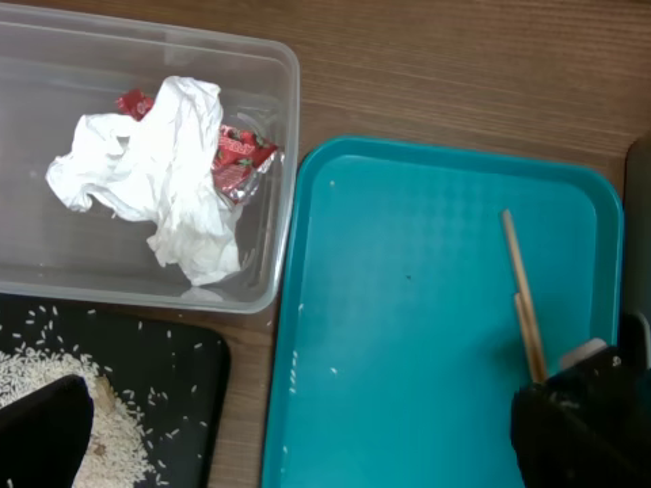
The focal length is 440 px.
The axial distance from the jaws to the chopstick at 524,305 is 10.6 inches.
Distance from the claw tips to the teal tray at 403,366 is estimated at 12.5 inches.
